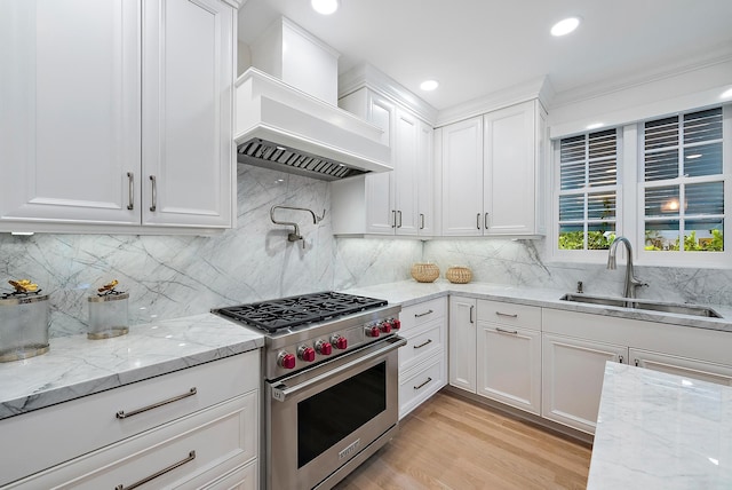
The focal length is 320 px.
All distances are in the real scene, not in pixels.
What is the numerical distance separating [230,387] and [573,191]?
3.00 metres

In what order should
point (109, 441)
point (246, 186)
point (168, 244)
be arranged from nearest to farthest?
point (109, 441)
point (168, 244)
point (246, 186)

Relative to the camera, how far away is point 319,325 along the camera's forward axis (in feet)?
5.13

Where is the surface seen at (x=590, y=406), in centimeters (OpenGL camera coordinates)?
(146, -105, -206)

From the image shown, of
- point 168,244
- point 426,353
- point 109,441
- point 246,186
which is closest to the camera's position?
point 109,441

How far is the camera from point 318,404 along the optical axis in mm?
1562

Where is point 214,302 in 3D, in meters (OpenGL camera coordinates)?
(-0.88, -0.34, -1.85)

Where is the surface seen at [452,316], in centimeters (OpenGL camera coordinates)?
(74, -61, -271)

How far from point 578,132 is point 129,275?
333 cm

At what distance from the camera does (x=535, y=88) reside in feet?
8.25

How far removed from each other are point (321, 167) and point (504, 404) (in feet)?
7.39

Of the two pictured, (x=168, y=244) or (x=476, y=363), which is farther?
(x=476, y=363)

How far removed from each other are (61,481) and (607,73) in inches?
145

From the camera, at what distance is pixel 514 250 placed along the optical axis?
117 inches

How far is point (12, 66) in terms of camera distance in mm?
1032

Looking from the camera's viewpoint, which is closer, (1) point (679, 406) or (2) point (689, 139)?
(1) point (679, 406)

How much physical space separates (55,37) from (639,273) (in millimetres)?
3530

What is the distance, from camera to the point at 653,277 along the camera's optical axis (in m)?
2.35

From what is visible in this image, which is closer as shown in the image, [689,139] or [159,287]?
[159,287]

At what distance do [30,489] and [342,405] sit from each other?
3.78ft

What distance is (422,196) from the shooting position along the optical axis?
296 centimetres

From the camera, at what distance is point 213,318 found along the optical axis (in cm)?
169

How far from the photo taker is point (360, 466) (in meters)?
1.90
